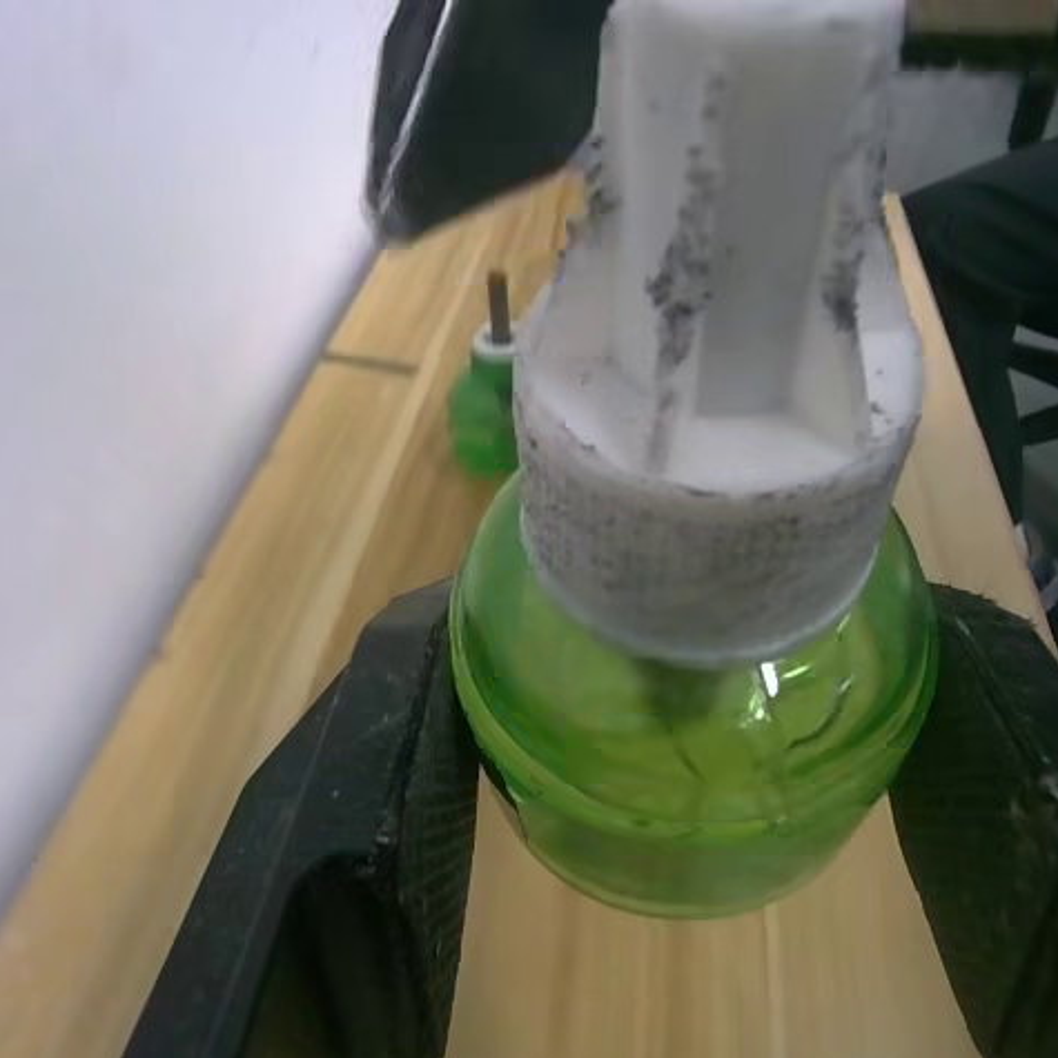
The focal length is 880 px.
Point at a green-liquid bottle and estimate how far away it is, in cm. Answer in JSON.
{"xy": [682, 791], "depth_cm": 6.5}
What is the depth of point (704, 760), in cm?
6.4
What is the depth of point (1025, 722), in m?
0.064
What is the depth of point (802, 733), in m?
0.066
